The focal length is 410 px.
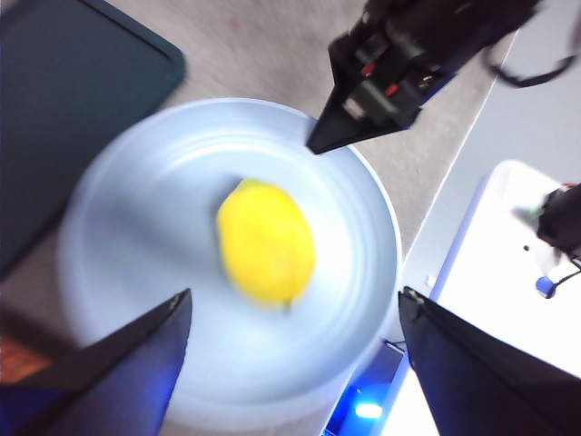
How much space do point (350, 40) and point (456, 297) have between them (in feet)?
0.727

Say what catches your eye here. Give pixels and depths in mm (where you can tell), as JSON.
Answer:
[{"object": "lemon", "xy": [265, 240]}, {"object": "plate", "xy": [137, 228], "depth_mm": 290}]

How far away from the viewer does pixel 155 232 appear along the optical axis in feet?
0.967

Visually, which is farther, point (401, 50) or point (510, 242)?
point (510, 242)

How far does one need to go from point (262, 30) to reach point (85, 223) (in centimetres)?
25.6

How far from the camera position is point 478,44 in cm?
21.6

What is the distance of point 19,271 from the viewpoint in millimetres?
296

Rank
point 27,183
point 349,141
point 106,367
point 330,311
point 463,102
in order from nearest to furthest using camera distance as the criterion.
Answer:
point 106,367
point 349,141
point 330,311
point 27,183
point 463,102

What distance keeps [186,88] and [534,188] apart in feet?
1.106

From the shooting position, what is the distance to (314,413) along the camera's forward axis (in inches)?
11.26

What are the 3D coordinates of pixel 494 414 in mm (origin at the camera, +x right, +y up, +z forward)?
(27, -27, 56)

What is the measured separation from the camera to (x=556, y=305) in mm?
358

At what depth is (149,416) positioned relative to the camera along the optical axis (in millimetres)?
69

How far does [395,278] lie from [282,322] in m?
0.083

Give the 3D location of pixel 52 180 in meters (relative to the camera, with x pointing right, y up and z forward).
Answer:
(-0.190, 0.030, 0.321)

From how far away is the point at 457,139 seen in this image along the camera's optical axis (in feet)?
1.324

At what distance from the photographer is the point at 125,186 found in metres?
0.290

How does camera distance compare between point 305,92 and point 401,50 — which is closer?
point 401,50
